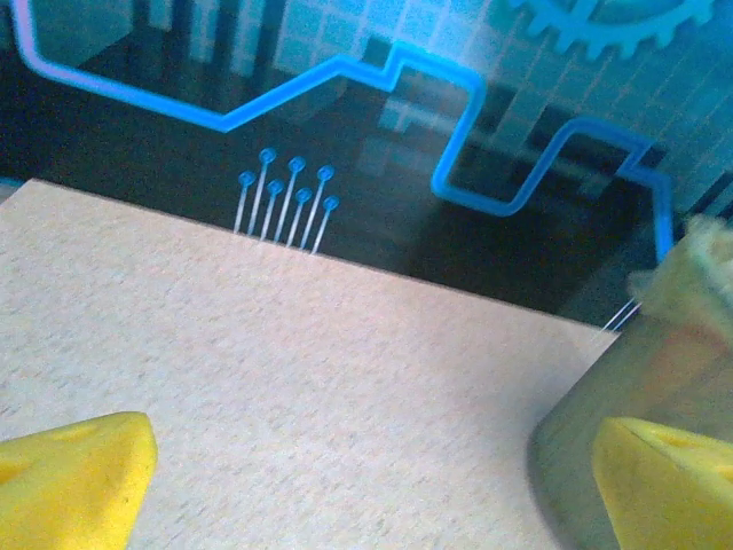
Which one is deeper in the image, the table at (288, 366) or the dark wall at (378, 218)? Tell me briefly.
The dark wall lies farther out.

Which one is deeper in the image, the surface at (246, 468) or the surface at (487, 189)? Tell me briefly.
The surface at (487, 189) lies farther out.

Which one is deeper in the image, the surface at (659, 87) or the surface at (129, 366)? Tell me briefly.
The surface at (659, 87) lies farther out.

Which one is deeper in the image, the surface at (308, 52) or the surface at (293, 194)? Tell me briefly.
The surface at (293, 194) lies farther out.

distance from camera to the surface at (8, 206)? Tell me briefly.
Maybe 20.0 inches.

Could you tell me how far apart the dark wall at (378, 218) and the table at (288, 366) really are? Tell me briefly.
Approximately 9.2 inches.

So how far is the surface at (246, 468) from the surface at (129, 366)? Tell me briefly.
I'd say 5.9 inches.

